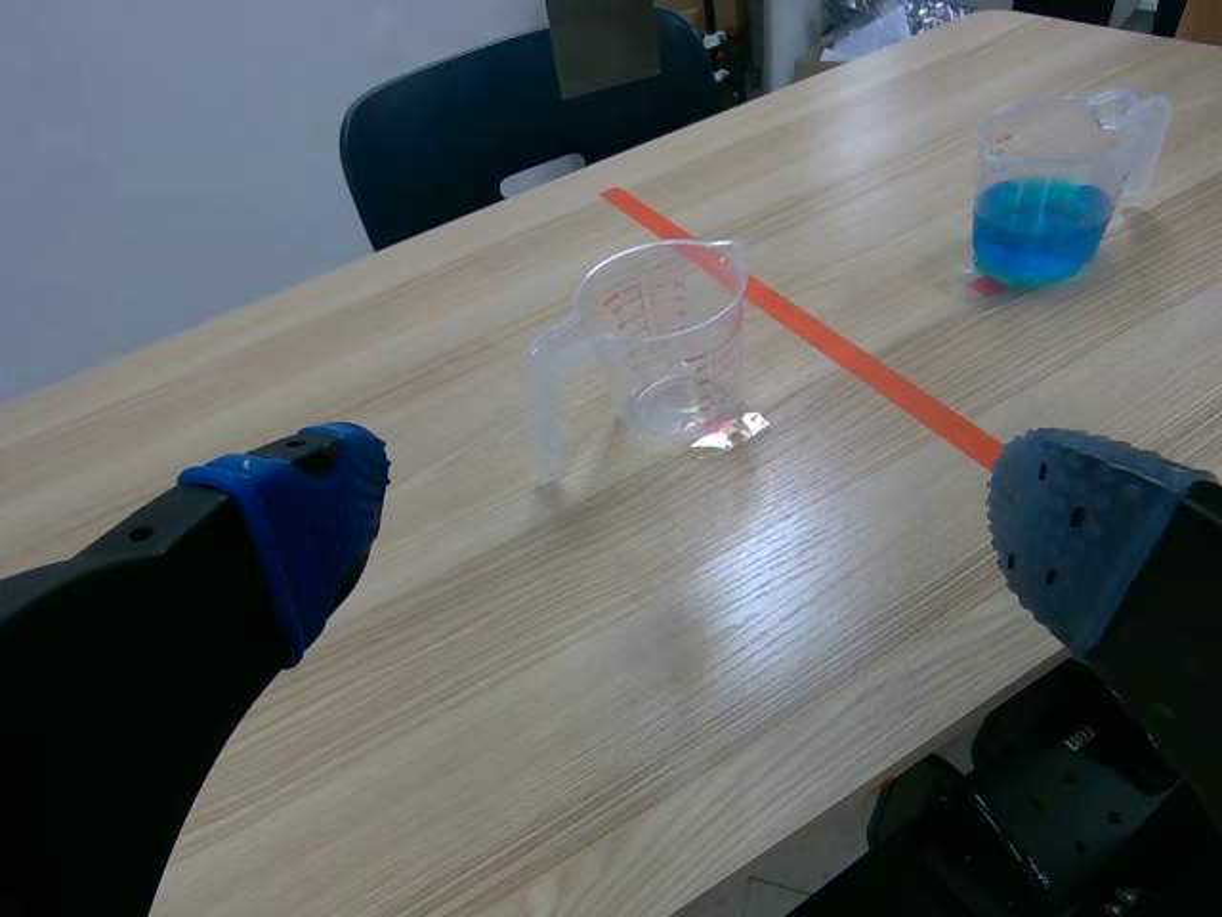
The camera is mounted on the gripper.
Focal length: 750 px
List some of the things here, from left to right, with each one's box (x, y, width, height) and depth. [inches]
1. black chair: [340, 10, 384, 240], 32.0 in
2. clear plastic measuring cup: [525, 241, 223, 240], 17.8 in
3. red tape strip: [601, 187, 401, 285], 15.6 in
4. cardboard box: [794, 48, 52, 34], 89.3 in
5. clear plastic measuring cup: [972, 90, 200, 197], 17.1 in

